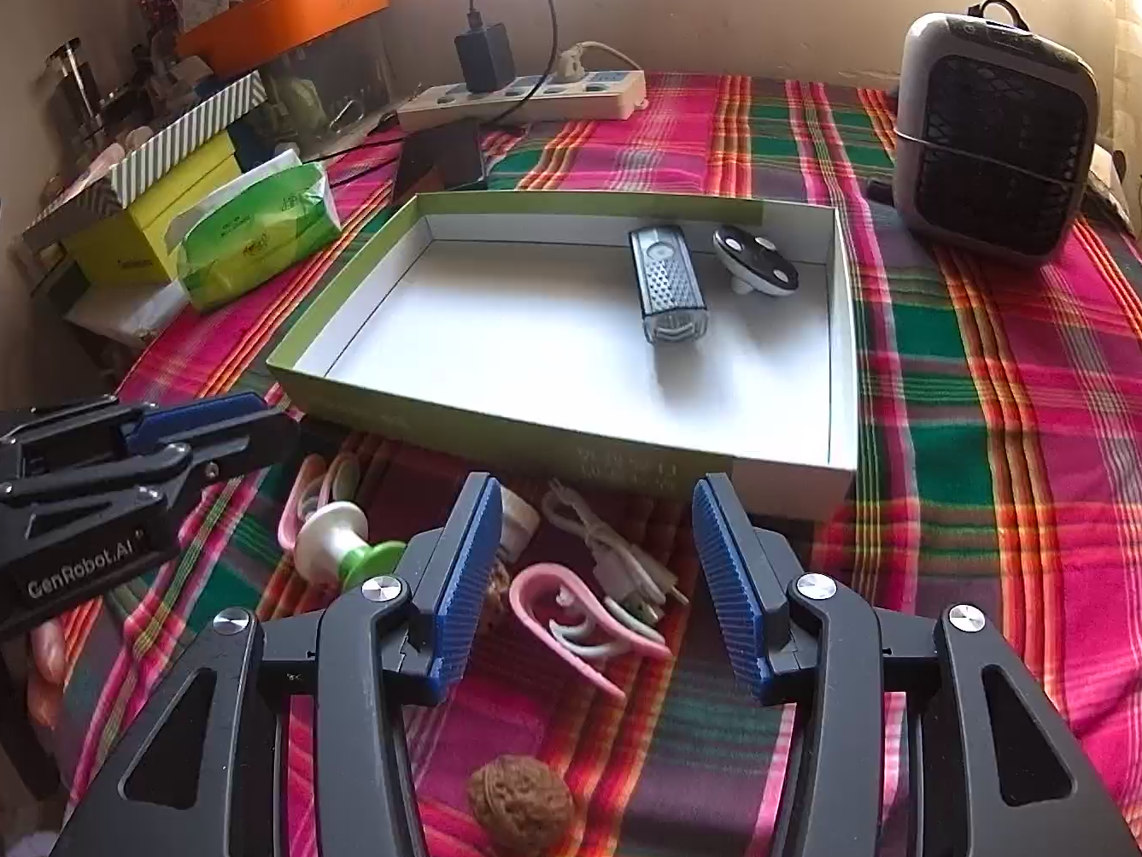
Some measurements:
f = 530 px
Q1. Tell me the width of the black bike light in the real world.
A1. 2.6 cm

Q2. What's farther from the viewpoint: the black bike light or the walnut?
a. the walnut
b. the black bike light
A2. b

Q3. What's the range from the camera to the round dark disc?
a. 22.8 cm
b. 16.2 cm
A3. a

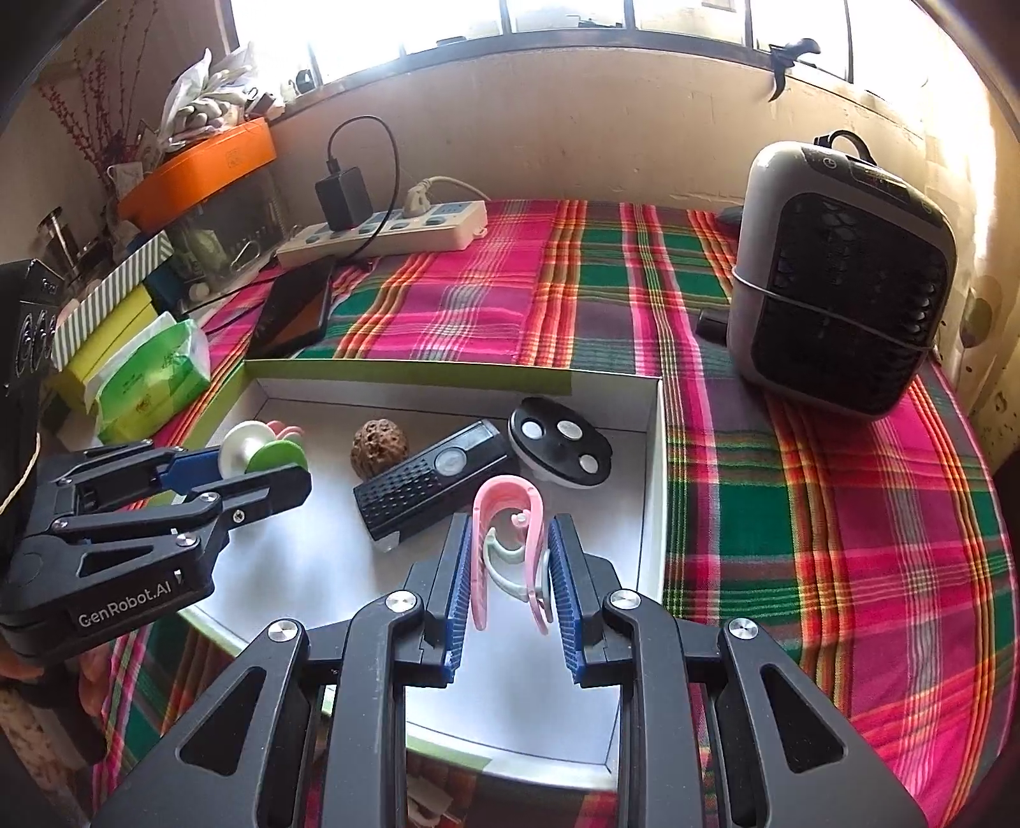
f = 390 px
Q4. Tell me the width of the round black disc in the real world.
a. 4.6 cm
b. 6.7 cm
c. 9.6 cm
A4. a

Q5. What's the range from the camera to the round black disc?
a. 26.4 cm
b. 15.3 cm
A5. b

